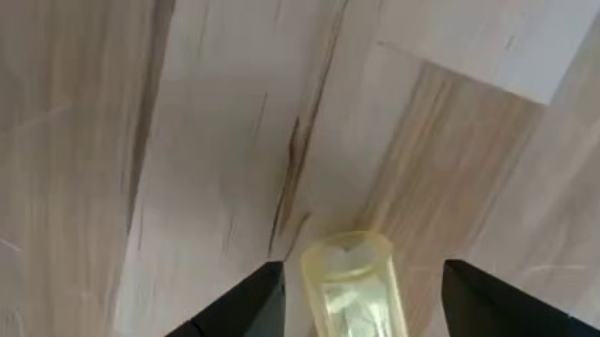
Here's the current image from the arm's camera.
[request] From this vantage point, how far off is the pale yellow bottle near 361,334 in centimetres? Roughly is fine. Number only.
[reply] 12
[request] Measure the straight-line distance from the pale yellow bottle near 361,334 to the point at 350,10. [centimetres] Roughly is fine. Number only.
[reply] 8
[request] Depth to the point at 55,61, please. [centimetres] Roughly is fine. Number only.
[reply] 11
[request] Are the camera and the point at 154,67 more than 6.6 cm apart? (yes/no)
[reply] yes
[request] So how far away from us is the point at 597,164 in this picture in centimetres? Roughly is fine. Number only.
[reply] 11
[request] The point at 466,177 — depth in centimetres? Roughly is fine. Number only.
[reply] 12
[request] Camera-to-point at 545,278 range in centimetres? Roughly is fine. Number only.
[reply] 12
[request] Distance from the point at 597,164 to the point at 545,278 in centimetres? Roughly is fine. Number only.
[reply] 3
